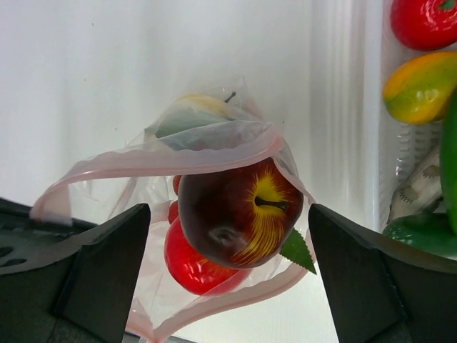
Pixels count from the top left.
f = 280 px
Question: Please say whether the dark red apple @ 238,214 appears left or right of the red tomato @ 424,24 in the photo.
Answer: Left

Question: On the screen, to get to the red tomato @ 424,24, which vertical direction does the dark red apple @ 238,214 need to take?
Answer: Up

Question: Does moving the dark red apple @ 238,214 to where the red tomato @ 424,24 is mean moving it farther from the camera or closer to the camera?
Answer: Farther

